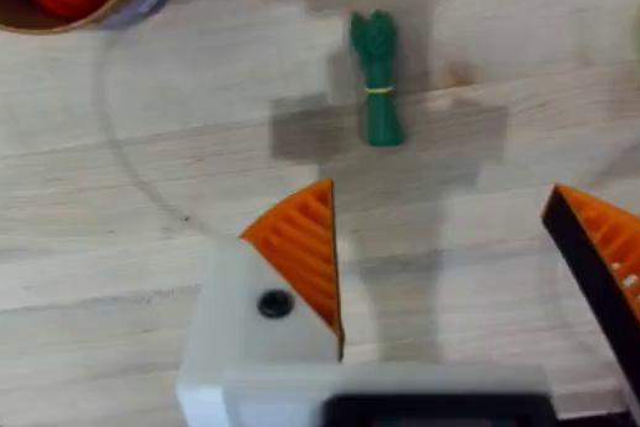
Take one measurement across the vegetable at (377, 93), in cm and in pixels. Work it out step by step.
Real size: about 9.8 cm
Endpoints: (371, 13), (381, 145)
Size in pixels = sqrt((381 - 371)^2 + (145 - 13)^2) = 132 px
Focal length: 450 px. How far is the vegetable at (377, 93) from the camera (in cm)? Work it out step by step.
Depth = focal length * real size / size in pixels = 450 * 9.8 / 132 = 33.4 cm
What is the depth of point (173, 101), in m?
0.356
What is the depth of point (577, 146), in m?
0.368
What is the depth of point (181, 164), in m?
0.367
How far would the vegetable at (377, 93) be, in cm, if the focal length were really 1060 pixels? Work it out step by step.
Depth = focal length * real size / size in pixels = 1060 * 9.8 / 132 = 78.7 cm
